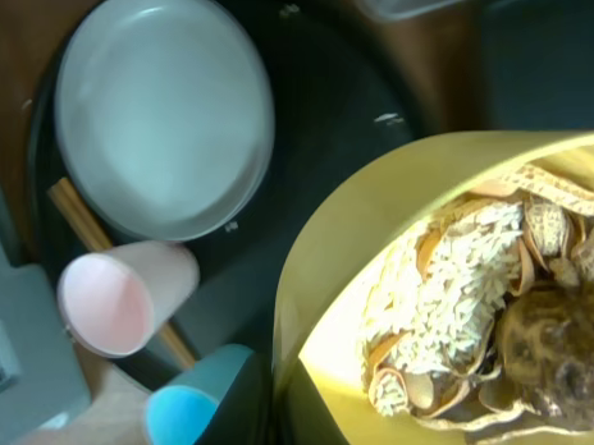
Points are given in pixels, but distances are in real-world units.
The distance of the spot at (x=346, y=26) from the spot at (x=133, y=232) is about 22.7 cm.
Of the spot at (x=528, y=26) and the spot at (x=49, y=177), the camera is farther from the spot at (x=49, y=177).
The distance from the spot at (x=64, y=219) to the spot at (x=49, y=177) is 4.1 cm.
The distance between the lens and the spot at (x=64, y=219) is 38.1 cm.
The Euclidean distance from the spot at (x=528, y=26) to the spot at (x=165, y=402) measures 33.9 cm.
